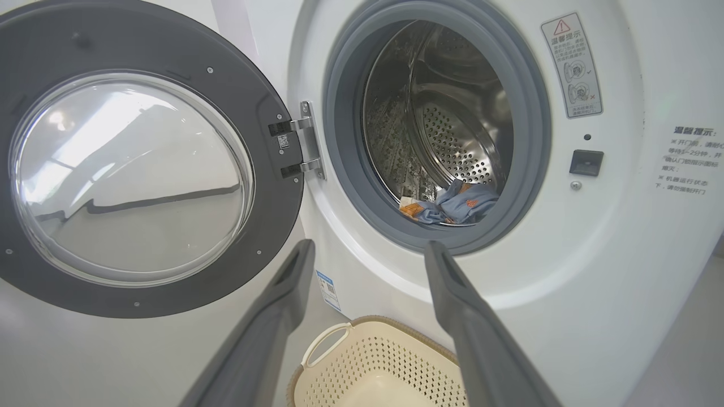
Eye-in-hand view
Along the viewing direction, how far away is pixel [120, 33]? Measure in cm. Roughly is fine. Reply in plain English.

The scene depth at pixel [120, 33] is 32 cm.

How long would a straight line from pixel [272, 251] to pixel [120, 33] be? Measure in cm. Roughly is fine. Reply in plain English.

In the real scene, pixel [272, 251] and pixel [120, 33] are separated by 37 cm, point to point.

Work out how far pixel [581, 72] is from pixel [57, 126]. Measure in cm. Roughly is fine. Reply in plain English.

Between pixel [581, 72] and pixel [57, 126], the distance is 53 cm.

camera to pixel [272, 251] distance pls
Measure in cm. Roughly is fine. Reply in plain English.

Pixel [272, 251] lies at roughly 51 cm from the camera.

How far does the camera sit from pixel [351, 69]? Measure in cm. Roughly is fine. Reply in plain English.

The distance between the lens and pixel [351, 69] is 39 cm.

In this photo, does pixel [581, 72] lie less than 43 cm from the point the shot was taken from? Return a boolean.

true

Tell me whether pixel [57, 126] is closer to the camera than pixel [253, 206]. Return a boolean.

true

